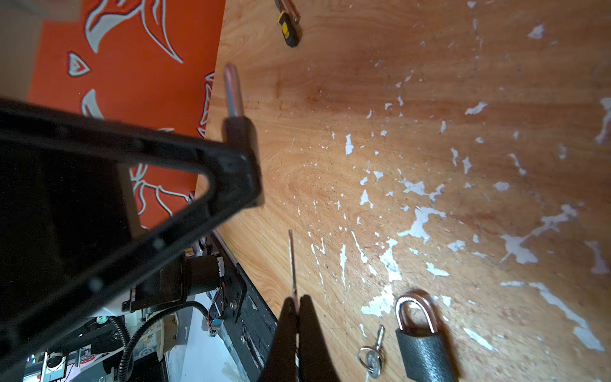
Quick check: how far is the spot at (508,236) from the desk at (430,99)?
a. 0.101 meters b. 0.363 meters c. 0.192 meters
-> a
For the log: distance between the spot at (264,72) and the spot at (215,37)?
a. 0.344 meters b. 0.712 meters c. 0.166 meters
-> a
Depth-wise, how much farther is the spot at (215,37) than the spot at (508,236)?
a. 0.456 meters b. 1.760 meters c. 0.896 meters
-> a
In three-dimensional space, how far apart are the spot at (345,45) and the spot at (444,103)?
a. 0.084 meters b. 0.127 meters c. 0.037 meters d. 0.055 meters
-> b
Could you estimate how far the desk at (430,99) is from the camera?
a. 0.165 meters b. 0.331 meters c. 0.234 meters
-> a
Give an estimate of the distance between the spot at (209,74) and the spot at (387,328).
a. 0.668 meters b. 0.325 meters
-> a
